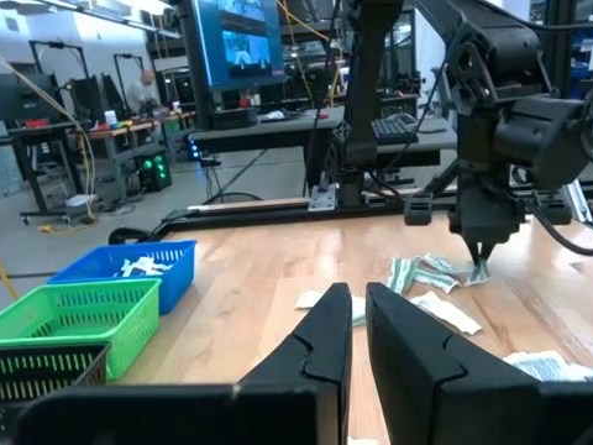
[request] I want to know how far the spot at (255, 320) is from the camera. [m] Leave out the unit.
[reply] 0.453
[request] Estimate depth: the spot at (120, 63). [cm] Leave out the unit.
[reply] 449.3
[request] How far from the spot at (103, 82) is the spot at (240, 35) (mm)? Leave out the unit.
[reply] 3509
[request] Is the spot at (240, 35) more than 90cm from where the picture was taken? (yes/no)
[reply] Yes.
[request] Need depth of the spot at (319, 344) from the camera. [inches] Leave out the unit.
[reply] 2.7
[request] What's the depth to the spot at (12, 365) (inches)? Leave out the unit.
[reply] 14.1
